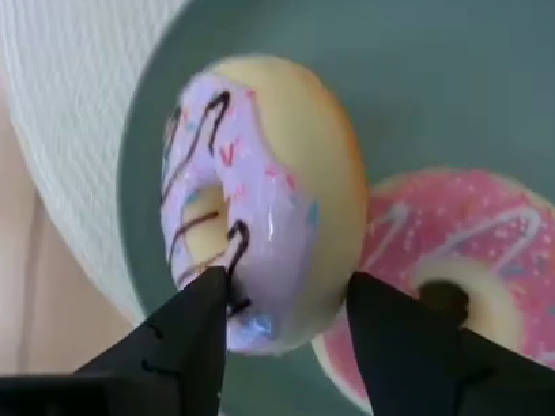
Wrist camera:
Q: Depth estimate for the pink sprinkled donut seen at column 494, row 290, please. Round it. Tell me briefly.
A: It's roughly 12cm from the lens.
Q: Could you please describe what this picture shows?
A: Black gripper fingers are positioned around a lilac-glazed donut with dark icing lines, beside a pink sprinkled donut on a teal plate that rests on a white textured mat.
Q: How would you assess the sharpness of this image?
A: The image is soft and somewhat blurry, with little fine detail.
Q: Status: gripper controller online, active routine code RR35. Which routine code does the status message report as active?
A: RR35
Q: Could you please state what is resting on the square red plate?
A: The plate is teal with a rounded edge rather than square and red, and two donuts are on it.
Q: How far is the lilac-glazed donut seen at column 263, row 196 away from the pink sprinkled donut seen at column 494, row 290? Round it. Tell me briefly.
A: ~7cm
